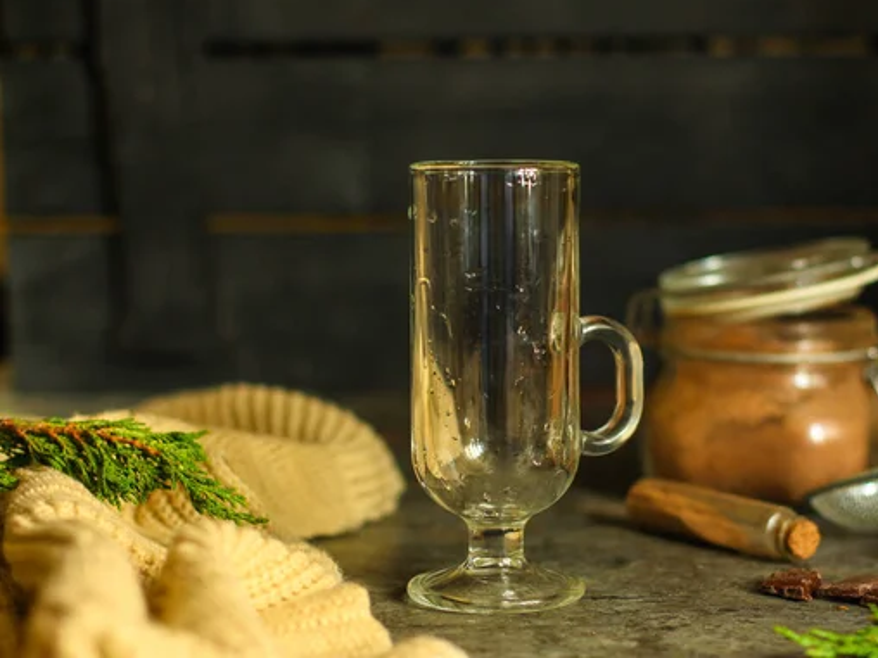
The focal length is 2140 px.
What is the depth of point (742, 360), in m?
0.87
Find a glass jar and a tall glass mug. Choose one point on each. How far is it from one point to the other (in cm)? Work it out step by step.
Glass jar: at (766, 403), depth ≈ 87.0 cm
Tall glass mug: at (502, 368), depth ≈ 75.2 cm
Gap across the image ≈ 10.8 cm
Depth gap = 87.0 − 75.2 = 11.8 cm
Distance = √(gap across the image² + depth gap²) = √(10.8² + 11.8²) = 16.0 cm
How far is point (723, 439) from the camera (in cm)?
87.5
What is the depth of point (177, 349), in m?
1.33
